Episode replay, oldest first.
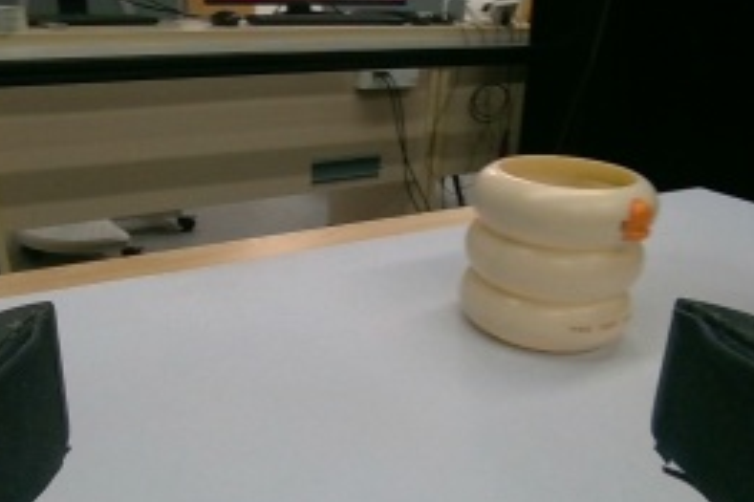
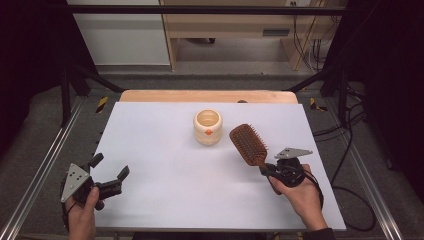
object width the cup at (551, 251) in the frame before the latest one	0.096 metres.
